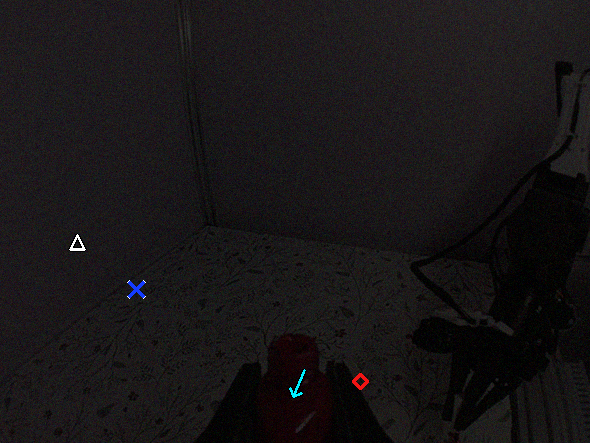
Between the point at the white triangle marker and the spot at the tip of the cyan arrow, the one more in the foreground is the spot at the tip of the cyan arrow.
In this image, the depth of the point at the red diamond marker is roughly 36.2 centimetres.
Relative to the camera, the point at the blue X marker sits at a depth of 57.6 centimetres.
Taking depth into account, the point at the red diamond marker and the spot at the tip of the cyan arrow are 35.3 centimetres apart.
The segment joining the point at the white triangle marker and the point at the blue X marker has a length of 15.4 centimetres.
